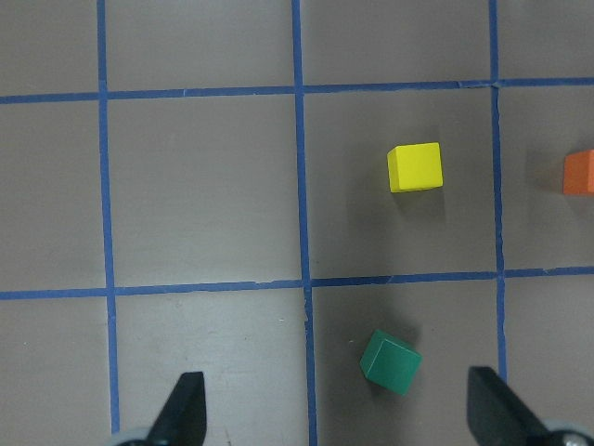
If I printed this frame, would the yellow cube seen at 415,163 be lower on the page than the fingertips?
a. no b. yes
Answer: a
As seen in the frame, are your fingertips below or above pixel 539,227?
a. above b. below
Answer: b
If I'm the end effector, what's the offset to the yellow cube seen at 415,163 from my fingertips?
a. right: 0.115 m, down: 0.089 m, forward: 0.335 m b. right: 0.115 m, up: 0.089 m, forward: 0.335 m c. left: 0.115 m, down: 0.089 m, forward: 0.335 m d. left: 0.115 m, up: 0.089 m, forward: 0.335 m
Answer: b
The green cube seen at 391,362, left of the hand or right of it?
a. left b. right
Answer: b
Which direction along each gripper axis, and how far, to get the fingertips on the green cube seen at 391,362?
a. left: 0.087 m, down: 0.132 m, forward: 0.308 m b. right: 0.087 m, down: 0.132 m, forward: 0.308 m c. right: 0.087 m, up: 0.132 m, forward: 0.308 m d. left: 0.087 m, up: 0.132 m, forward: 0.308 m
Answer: b
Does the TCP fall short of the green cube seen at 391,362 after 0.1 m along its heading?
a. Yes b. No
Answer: a
